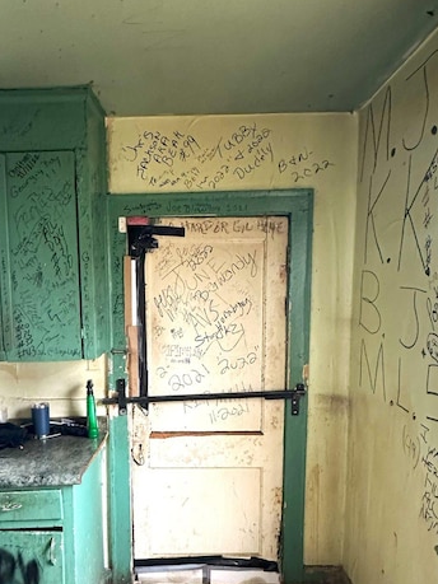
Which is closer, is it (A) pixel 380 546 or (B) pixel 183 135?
(A) pixel 380 546

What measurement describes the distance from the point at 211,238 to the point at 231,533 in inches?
63.0

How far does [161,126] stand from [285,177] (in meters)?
0.68

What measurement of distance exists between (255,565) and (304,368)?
3.66 ft

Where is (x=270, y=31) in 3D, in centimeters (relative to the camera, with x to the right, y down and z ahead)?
(17, -87, 168)

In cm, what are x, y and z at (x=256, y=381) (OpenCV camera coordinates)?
(19, 49, 243)

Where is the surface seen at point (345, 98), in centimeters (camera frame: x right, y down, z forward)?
(58, -88, 229)

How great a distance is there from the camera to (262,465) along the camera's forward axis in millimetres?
2412

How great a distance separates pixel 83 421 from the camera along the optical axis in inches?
88.4

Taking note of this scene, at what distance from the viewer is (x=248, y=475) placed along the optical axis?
2413mm

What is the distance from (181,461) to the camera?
7.84 ft

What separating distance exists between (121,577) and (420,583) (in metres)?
1.52

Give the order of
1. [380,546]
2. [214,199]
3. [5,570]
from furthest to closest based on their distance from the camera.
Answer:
[214,199]
[380,546]
[5,570]

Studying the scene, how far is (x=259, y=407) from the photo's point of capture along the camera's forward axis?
243cm

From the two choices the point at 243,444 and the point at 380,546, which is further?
the point at 243,444

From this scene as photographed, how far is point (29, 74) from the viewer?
1.91 metres

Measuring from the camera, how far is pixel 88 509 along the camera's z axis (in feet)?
6.54

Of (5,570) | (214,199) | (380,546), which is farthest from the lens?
(214,199)

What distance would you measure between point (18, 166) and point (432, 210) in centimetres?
168

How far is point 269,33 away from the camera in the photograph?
1693mm

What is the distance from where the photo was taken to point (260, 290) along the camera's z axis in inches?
95.7

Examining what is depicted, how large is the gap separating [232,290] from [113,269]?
625 millimetres
